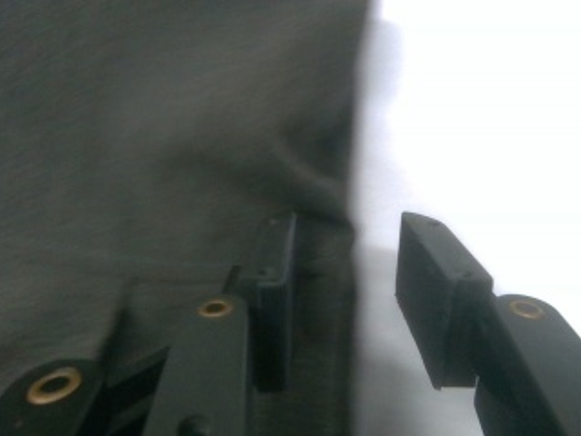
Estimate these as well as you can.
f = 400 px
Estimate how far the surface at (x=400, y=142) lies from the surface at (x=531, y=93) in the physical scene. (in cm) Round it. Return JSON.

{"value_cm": 5}

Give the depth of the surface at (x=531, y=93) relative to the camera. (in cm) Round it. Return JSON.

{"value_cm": 14}

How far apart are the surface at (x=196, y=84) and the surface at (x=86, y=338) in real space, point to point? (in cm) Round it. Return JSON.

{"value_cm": 9}

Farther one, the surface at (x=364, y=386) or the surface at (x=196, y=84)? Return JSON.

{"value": "surface at (x=196, y=84)"}

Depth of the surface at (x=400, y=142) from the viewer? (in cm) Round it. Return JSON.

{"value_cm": 14}

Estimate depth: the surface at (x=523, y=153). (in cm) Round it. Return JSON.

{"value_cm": 14}

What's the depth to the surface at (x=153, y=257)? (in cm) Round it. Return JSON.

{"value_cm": 14}

